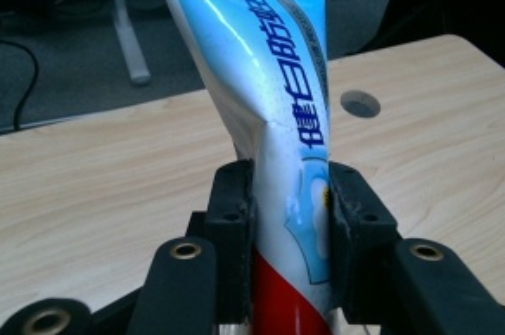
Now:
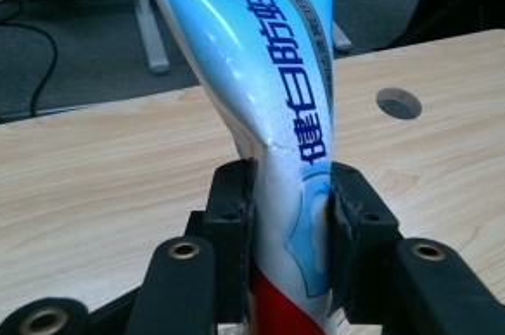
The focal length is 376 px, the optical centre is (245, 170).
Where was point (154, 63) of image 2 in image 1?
[135, 74]
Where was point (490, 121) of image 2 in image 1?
[440, 117]
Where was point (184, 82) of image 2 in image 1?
[165, 91]
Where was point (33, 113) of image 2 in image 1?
[17, 127]
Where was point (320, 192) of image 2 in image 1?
moved
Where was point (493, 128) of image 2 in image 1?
[443, 123]
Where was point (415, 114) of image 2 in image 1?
[375, 113]
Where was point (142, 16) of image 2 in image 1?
[121, 29]
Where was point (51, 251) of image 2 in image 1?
[56, 244]
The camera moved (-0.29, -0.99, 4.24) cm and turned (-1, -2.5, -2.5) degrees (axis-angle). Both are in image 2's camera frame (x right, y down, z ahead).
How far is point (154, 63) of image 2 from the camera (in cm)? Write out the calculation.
In image 1: (135, 74)
Lens distortion: small
With the camera's turn undone = (135, 74) rotated by (1, 2.5, 2.5) degrees = (157, 64)
Disparity in x = 157 - 154 = 3 px, too small to triangulate
Depth ≈ 130.8 cm
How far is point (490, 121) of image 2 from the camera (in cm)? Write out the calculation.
In image 1: (440, 117)
Lens distortion: small
With the camera's turn undone = (440, 117) rotated by (1, 2.5, 2.5) degrees = (464, 118)
Disparity in x = 464 - 490 = -26 px
Pixels from centre = 464 - 245 = 219 px
Depth = (focal length * move right - pixels from centre * move ahead) / disparity = (376 * (-0.29) - 219 * 4.24) / (-26) = (-109.04 - 928.56) / (-26) = -1037.6 / (-26) = 39.9 cm
